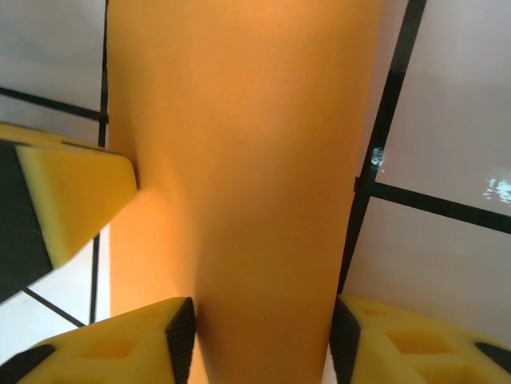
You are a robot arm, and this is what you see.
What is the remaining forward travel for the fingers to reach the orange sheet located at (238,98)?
Roughly 2.3 centimeters
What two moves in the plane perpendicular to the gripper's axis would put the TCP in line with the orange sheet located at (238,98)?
Left by 0.7 centimeters, up by 5.7 centimeters
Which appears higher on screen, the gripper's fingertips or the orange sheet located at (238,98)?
The orange sheet located at (238,98)
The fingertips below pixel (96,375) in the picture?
No
